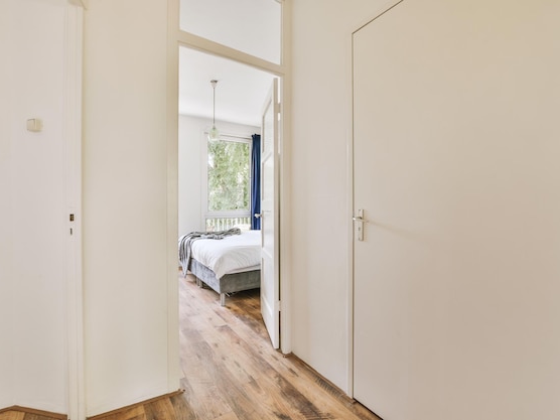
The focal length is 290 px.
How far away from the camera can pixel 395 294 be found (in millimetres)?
1413

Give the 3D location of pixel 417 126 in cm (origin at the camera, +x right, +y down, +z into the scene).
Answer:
(62, -38, 130)

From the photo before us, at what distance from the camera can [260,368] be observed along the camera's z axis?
6.53 ft

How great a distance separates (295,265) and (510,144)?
1.48m

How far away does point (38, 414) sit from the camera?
5.09ft

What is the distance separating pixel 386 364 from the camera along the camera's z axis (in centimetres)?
146

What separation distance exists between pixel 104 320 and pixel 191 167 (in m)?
4.23

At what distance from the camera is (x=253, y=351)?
223cm

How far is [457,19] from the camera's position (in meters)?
1.15

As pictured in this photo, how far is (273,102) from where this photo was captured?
2272mm

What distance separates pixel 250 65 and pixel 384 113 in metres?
1.03

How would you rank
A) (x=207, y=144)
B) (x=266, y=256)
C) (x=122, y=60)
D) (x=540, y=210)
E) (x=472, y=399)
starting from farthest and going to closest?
(x=207, y=144), (x=266, y=256), (x=122, y=60), (x=472, y=399), (x=540, y=210)

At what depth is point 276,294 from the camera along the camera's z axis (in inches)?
86.2

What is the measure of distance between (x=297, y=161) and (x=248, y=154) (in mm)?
4194

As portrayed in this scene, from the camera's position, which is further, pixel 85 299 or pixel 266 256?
pixel 266 256

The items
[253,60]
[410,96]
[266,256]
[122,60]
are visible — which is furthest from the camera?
[266,256]

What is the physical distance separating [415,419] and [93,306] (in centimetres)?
167

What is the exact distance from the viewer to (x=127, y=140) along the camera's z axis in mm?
1623

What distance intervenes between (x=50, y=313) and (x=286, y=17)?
238 cm

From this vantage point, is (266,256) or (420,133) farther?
(266,256)

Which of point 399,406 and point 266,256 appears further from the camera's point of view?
point 266,256

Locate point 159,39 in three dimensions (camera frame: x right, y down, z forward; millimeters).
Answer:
(-684, -972, 1695)

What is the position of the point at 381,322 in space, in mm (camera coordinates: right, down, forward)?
(520, 577, 1487)
